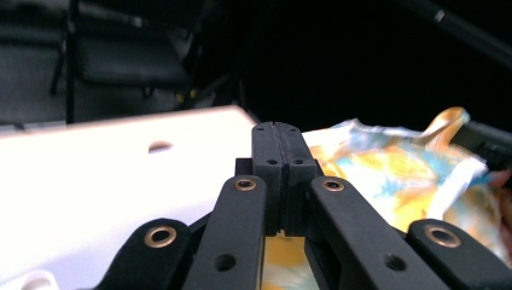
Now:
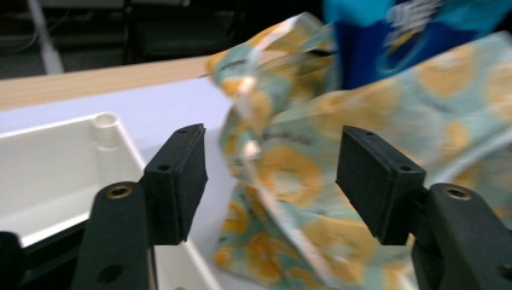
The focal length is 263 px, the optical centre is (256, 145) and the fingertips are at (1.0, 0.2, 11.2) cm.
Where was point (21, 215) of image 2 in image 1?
out of view
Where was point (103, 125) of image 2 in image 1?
[36, 288]
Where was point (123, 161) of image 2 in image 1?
out of view
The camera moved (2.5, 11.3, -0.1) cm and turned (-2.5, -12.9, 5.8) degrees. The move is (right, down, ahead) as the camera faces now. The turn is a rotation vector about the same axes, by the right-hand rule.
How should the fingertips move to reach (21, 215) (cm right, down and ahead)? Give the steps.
Match in image 1: out of view, so can't triangulate
Estimated depth ~ 20.9 cm
Right of the camera ~ -18.9 cm
Down from the camera ~ 5.7 cm
From the fingertips = (right, down, depth) - fingertips = (-18.9, 5.7, 20.9) - (1.0, 0.2, 11.2) = (-19.9, 5.5, 9.7) cm
Would closing now pinch that exact spot? no
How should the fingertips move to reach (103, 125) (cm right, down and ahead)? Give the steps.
Match in image 1: (36, 288)
Lens distortion: small
Without the rotation = (36, 288) rotated by (2.5, 12.9, -5.8) degrees = (137, 271)
Disparity in y = 271 - 125 = 146 px
Pixels from centre = 271 - 145 = 126 px
Depth = (focal length * move down - pixels from centre * move ahead) / disparity = (263 * 11.3 - 126 * (-0.1)) / 146 = (2971.9 - (-12.6)) / 146 = 2984.5 / 146 = 20.4 cm
Right of the camera = (x - centre x) * depth / focal length = (103 - 256) * 20.4 / 263 = -11.9 cm
Down from the camera = (y - centre y) * depth / focal length = (125 - 145) * 20.4 / 263 = -1.6 cm
From the fingertips = (right, down, depth) - fingertips = (-11.9, -1.6, 20.4) - (1.0, 0.2, 11.2) = (-12.9, -1.8, 9.2) cm
Would closing now pinch that exact spot? no
